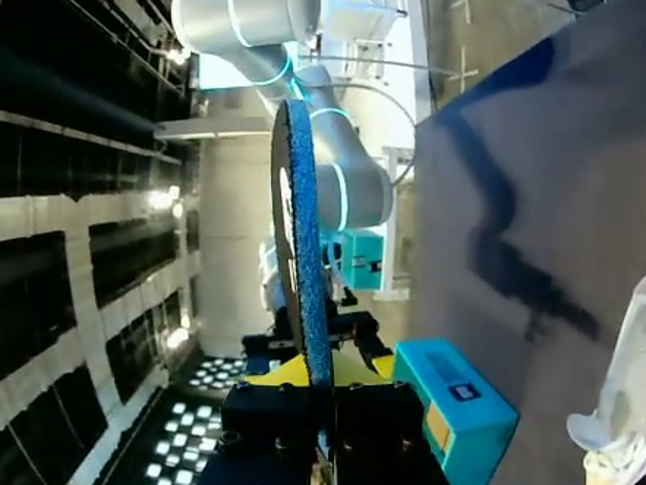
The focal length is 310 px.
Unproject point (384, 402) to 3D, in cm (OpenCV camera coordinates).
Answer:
(1.9, 5.0, 8.6)

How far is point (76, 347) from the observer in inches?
152.89

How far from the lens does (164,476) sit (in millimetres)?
4070

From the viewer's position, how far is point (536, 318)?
0.416 meters

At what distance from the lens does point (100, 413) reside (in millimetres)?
4085

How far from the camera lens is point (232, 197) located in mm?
7714

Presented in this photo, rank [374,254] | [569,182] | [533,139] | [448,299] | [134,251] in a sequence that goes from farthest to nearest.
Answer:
[134,251] → [374,254] → [448,299] → [533,139] → [569,182]

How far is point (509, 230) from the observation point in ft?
1.674

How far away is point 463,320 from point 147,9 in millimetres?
7650

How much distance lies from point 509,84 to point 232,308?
857.4cm

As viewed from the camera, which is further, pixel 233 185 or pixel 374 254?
pixel 233 185

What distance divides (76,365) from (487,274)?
6.003m

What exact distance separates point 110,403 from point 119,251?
10.386ft

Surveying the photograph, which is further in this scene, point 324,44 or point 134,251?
point 134,251

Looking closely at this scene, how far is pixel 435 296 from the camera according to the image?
2.756ft

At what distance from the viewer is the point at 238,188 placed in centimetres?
767.0

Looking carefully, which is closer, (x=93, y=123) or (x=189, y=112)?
(x=93, y=123)

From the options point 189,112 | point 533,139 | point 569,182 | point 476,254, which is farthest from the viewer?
point 189,112

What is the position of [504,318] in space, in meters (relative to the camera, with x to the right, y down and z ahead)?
(0.349, 0.149, 0.512)

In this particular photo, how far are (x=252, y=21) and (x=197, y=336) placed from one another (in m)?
9.387

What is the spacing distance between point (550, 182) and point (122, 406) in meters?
7.284

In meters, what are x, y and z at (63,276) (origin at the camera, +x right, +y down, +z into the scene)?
(-4.251, 0.591, 3.744)

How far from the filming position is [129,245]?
18.772 ft
